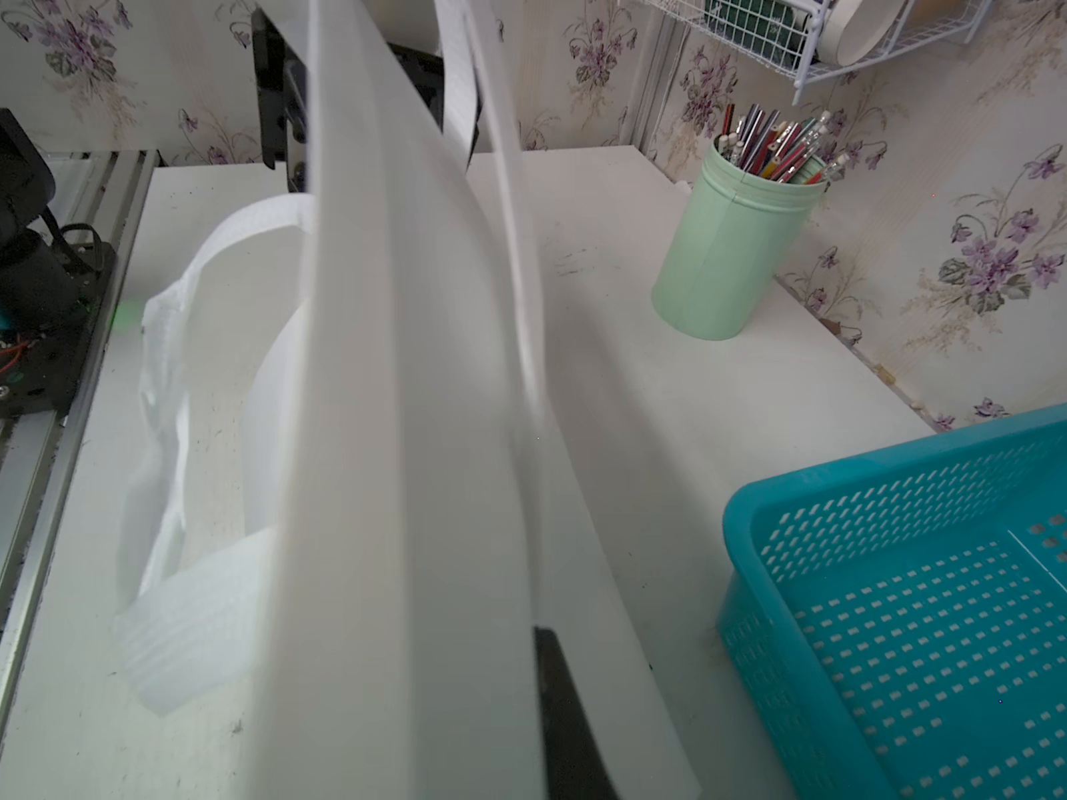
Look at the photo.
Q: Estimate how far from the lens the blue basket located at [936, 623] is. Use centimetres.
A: about 31.2 centimetres
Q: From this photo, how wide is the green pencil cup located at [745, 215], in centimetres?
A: about 9.4 centimetres
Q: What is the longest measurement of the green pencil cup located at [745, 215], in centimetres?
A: about 15.0 centimetres
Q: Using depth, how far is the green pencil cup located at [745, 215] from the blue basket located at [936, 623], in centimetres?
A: about 31.5 centimetres
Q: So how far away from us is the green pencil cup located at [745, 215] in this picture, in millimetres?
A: about 380 millimetres
